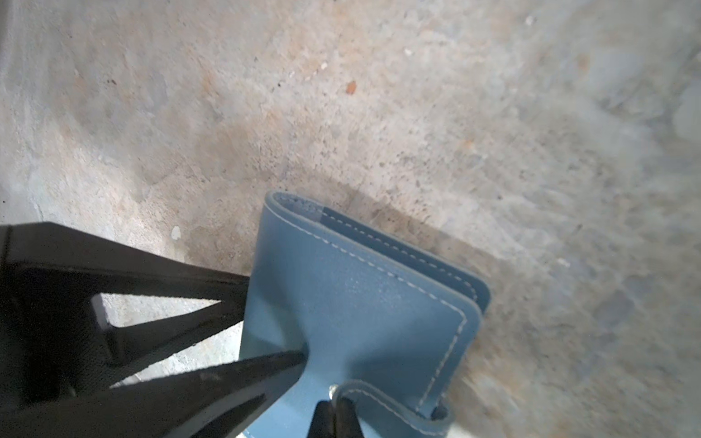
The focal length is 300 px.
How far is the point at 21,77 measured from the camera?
0.21m

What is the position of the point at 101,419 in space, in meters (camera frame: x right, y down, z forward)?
(-0.052, 0.039, 0.057)

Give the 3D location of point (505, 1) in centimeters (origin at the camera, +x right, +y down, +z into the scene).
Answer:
(3.6, -4.7, 7.9)

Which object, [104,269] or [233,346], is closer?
[104,269]

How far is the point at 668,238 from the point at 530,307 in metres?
0.03

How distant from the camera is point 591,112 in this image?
7.5cm

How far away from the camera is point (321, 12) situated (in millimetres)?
101

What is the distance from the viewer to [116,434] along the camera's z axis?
0.06 meters

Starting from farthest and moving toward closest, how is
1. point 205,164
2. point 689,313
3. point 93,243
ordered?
1. point 205,164
2. point 93,243
3. point 689,313

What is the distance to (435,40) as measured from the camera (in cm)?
8.7

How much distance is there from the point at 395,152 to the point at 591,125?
0.05m

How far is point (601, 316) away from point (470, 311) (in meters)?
0.03

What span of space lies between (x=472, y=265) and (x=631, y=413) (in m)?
0.05

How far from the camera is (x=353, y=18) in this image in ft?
0.32

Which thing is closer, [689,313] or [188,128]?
[689,313]

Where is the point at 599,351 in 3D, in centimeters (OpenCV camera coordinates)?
(6.3, 3.2, 7.9)

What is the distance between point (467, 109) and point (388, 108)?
0.02 m

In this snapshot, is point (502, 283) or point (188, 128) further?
point (188, 128)

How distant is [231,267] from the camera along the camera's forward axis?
0.457ft

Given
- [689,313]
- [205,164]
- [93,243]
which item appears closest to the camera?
[689,313]

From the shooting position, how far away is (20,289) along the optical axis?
0.08 metres

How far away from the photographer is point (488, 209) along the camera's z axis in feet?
0.28

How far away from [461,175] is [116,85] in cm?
18.0
